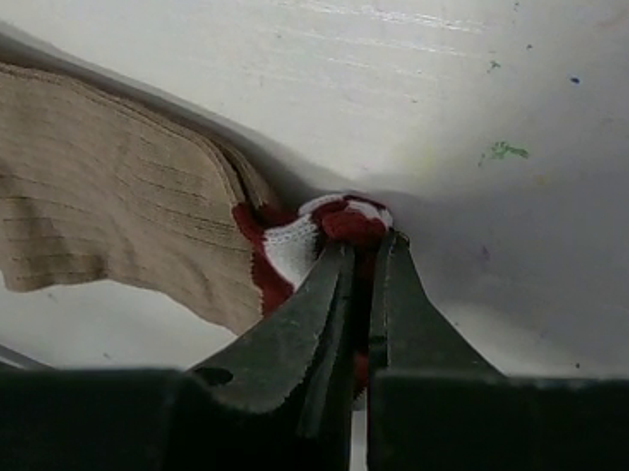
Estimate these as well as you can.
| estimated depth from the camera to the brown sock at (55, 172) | 191mm |
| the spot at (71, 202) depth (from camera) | 200mm |
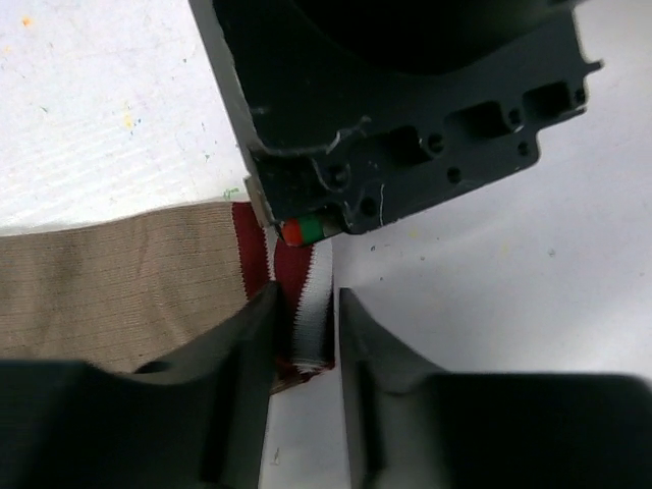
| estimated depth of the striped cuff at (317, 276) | 143mm |
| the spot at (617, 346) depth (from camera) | 178mm |
